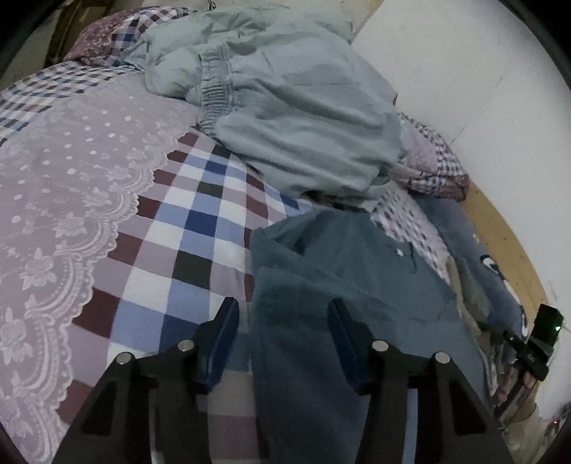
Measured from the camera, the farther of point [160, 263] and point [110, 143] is point [110, 143].
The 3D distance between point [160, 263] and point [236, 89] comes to 25.7 centimeters.
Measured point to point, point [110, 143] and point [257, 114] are 18.8 centimeters apart.
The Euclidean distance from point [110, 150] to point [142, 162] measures 4.5 centimeters.
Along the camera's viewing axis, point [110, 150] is 15.9 centimeters out.
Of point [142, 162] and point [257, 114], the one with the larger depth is point [257, 114].
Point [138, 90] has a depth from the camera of 25.1 centimeters.
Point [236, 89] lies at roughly 24.0 centimeters from the camera.
